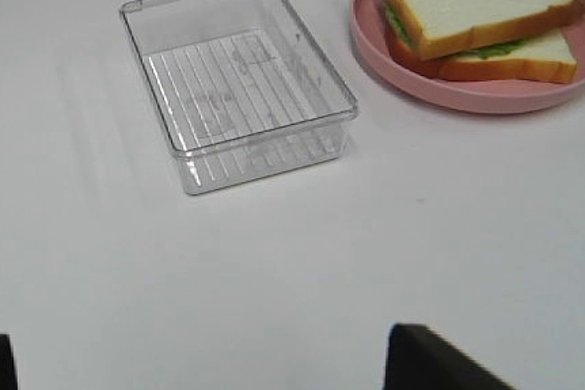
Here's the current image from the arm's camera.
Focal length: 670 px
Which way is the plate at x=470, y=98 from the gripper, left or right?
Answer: Right.
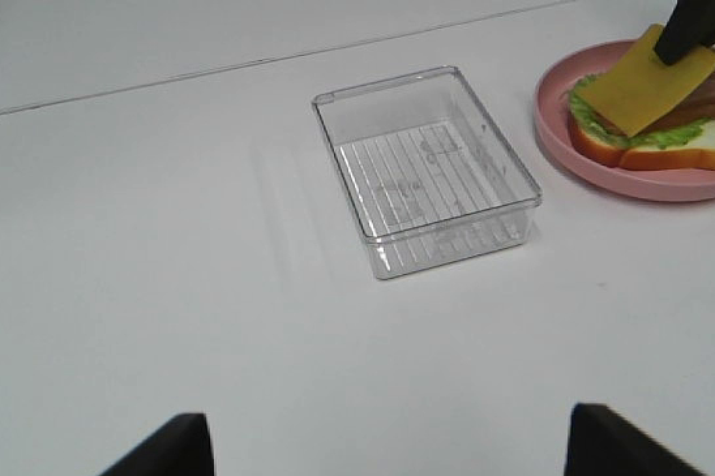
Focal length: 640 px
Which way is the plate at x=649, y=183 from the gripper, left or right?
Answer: Right.
